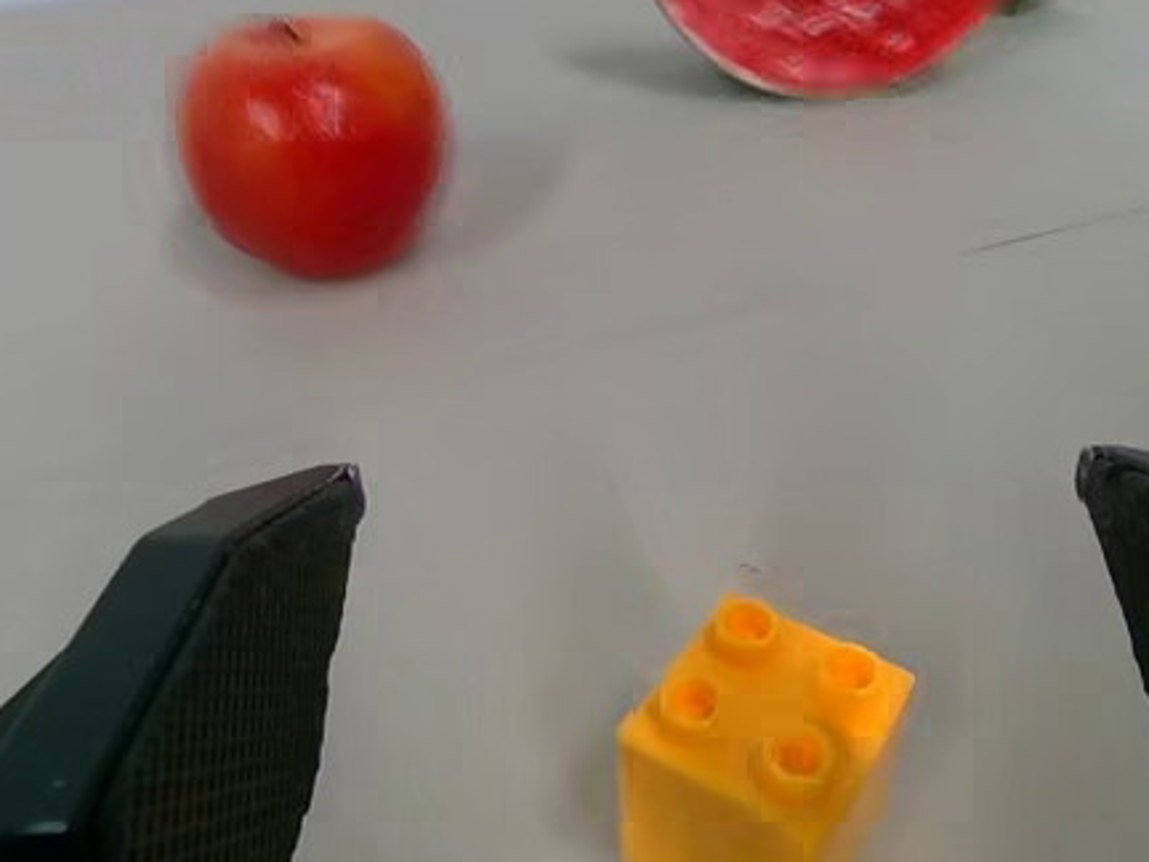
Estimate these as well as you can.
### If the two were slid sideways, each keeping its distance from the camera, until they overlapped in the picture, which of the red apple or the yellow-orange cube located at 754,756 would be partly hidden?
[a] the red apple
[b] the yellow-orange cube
[a]

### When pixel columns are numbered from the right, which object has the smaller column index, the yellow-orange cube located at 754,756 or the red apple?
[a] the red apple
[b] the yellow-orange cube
[b]

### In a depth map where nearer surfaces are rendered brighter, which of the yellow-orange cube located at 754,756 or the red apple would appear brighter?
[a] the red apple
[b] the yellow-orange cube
[b]

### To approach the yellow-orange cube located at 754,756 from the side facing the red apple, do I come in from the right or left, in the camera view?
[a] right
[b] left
[b]

